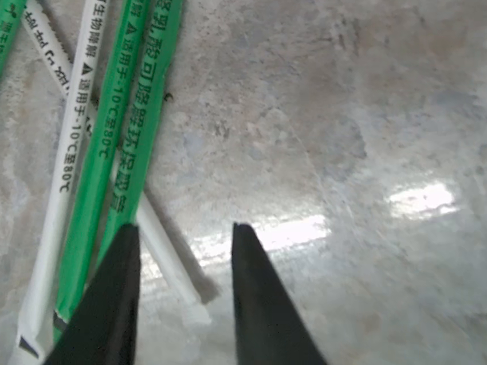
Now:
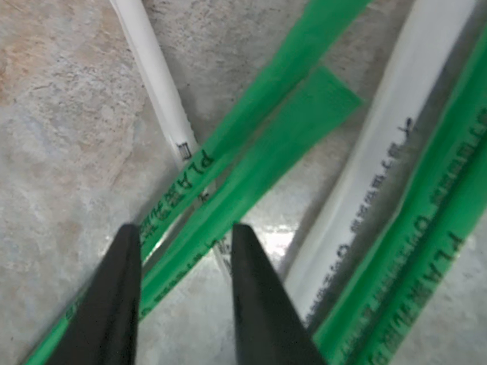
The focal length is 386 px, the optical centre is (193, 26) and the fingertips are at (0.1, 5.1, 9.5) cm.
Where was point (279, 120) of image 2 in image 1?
out of view
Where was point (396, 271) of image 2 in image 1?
out of view
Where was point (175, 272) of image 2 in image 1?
out of view
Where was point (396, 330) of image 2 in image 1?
[152, 36]
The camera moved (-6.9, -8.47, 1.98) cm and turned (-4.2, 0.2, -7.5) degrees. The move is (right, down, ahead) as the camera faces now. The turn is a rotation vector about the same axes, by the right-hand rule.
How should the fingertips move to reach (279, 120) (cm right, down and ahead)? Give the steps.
Same point in image 1: out of view, so can't triangulate
Estimated depth ≈ 10.7 cm
Right of the camera ≈ 2.4 cm
Down from the camera ≈ 2.4 cm
From the fingertips = (right, down, depth) - fingertips = (2.4, 2.4, 10.7) - (0.1, 5.1, 9.5) = (2.3, -2.7, 1.2) cm
Would the fingertips close on that exact spot? no
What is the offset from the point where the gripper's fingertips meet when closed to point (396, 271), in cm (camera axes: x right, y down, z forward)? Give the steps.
Same point in image 1: out of view, so can't triangulate
Estimated depth ≈ 10.7 cm
Right of the camera ≈ 5.6 cm
Down from the camera ≈ 6.4 cm
From the fingertips = (right, down, depth) - fingertips = (5.6, 6.4, 10.7) - (0.1, 5.1, 9.5) = (5.5, 1.3, 1.2) cm
Would the fingertips close on that exact spot? no
